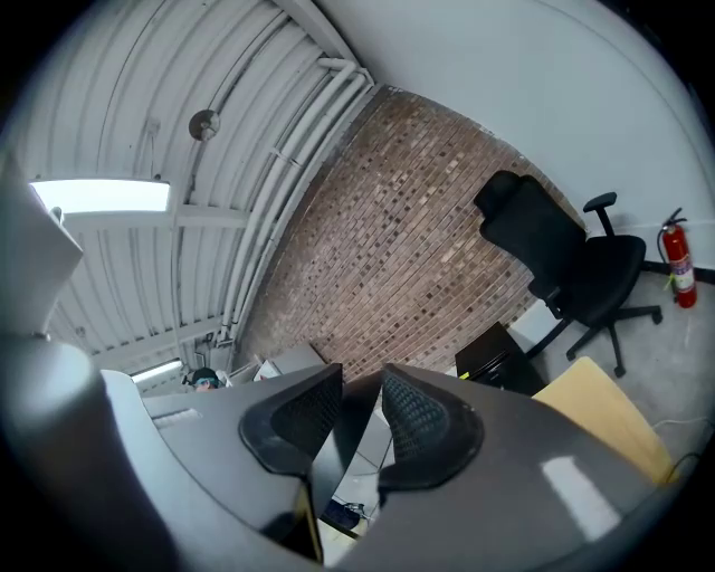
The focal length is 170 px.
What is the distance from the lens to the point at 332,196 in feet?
4.588

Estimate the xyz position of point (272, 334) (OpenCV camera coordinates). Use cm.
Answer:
(-109.8, 65.4, 193.6)

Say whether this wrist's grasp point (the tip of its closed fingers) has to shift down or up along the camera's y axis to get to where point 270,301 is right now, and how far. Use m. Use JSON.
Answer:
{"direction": "down", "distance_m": 0.162}

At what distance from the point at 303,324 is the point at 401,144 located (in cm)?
194.9

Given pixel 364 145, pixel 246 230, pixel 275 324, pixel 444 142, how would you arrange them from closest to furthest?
pixel 444 142 → pixel 364 145 → pixel 246 230 → pixel 275 324

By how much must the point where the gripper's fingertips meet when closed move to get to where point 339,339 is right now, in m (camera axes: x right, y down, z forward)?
(-0.196, 0.512, 1.527)

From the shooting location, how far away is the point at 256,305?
1.936 meters

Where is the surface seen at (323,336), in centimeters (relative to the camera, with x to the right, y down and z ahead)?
(-37.3, 56.3, 168.6)

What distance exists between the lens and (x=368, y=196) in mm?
1307

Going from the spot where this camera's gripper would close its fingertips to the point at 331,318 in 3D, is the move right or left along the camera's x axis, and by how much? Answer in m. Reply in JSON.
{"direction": "left", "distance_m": 0.268}

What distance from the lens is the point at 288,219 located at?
160.8 cm

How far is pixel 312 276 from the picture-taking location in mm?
1601

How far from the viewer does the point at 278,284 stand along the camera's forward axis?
1.751 metres

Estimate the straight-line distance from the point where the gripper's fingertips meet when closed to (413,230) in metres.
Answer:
1.310

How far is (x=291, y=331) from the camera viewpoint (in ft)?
5.965

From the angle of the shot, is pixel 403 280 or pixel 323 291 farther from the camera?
pixel 323 291

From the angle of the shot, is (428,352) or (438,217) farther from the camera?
(428,352)

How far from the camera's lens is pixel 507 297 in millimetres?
1106

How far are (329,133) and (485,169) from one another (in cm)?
141.4

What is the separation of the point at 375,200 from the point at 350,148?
0.571m

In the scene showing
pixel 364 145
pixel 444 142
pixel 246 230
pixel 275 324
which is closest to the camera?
pixel 444 142

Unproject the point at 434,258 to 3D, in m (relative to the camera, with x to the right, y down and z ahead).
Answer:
(0.583, -0.188, 1.246)

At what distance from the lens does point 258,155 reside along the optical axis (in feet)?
3.459

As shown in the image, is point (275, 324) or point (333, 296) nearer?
point (333, 296)

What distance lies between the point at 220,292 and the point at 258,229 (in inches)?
38.90

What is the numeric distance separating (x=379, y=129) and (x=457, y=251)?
124.4 centimetres

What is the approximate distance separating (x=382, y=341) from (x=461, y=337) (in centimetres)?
70.1
